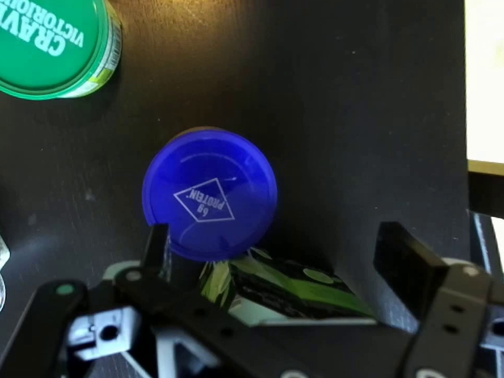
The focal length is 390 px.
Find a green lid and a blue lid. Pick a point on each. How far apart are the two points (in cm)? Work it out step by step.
Green lid: pixel (30, 42), depth ≈ 22.4 cm
Blue lid: pixel (210, 185), depth ≈ 24.6 cm
Gap in the image plane ≈ 13.4 cm
Depth gap = 24.6 − 22.4 = 2.2 cm
Total distance = √(gap in the image plane² + depth gap²) = √(13.4² + 2.2²) = 13.6 cm
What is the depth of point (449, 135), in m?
0.311
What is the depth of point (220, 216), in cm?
25.0
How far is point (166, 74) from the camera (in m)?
0.293
